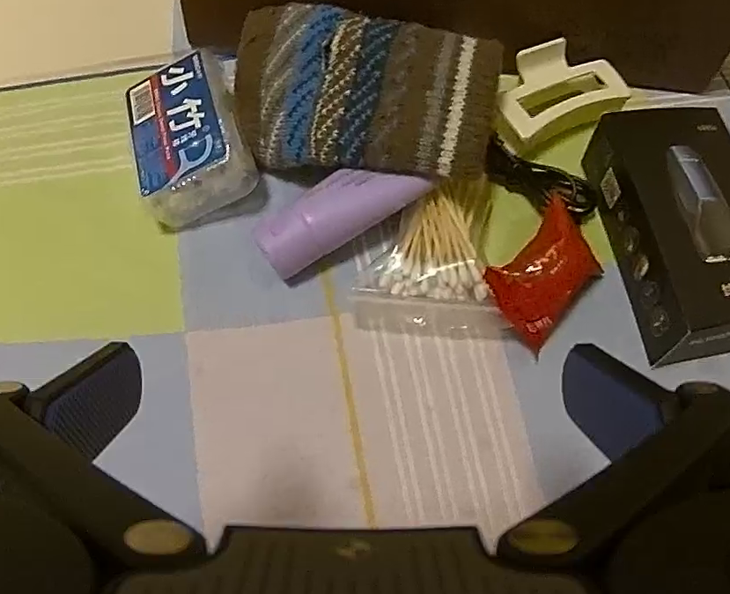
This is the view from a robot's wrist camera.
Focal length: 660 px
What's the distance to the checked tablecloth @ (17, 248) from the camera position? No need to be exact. 0.31 metres
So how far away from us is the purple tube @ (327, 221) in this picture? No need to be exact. 0.30 metres
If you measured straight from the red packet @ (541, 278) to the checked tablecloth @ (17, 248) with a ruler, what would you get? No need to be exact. 0.26 metres
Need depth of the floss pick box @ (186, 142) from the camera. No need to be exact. 0.30 metres
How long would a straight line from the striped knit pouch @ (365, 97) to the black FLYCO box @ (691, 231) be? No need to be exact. 0.17 metres
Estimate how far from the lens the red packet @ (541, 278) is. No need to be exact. 0.29 metres
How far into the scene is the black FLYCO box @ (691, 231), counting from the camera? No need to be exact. 0.29 metres
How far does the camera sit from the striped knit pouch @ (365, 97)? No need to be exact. 0.30 metres
